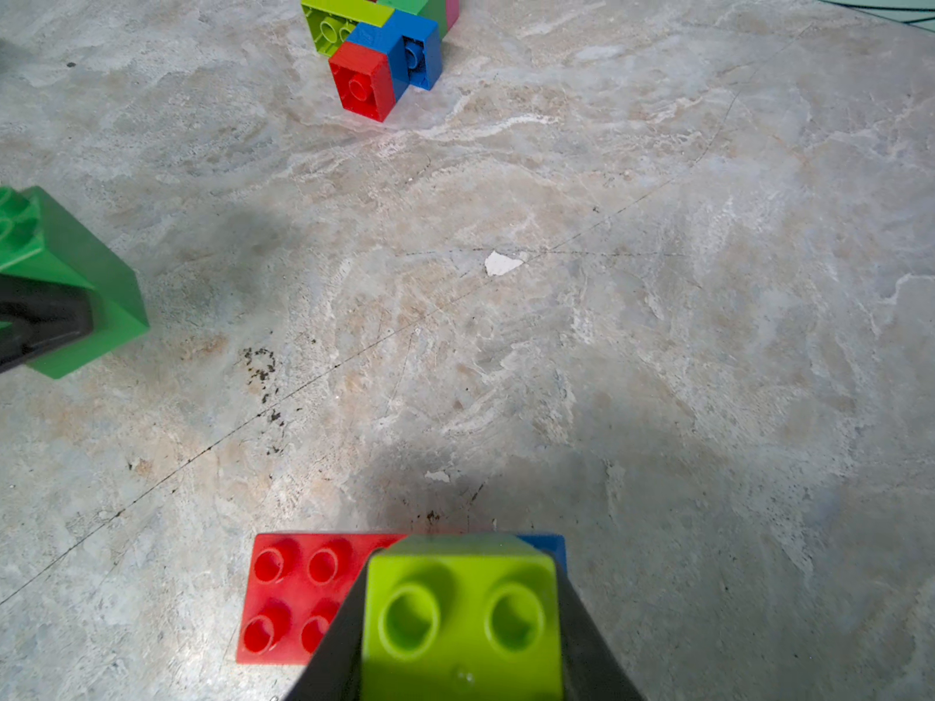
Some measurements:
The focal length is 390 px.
Which is in closer range of the fingertips, the blue brick at [416, 30] or the green brick at [460, 594]?
closer: the green brick

